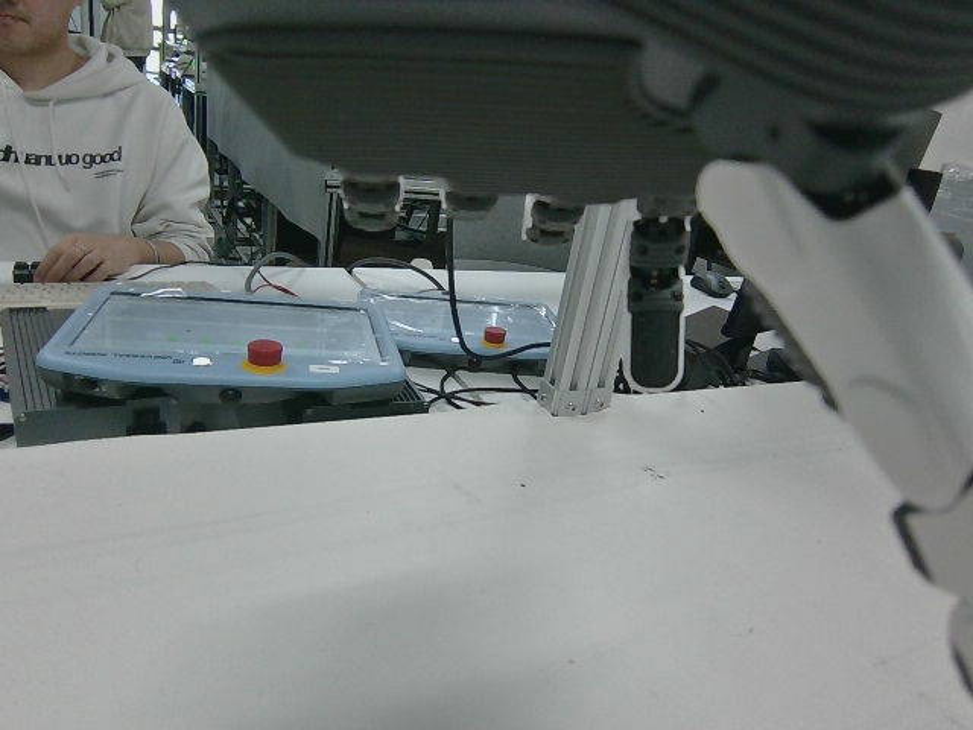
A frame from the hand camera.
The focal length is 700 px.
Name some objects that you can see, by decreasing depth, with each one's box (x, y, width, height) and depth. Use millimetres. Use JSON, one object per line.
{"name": "white keyboard", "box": [0, 280, 216, 29], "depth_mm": 862}
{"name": "aluminum extrusion post", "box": [538, 201, 99, 214], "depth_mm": 629}

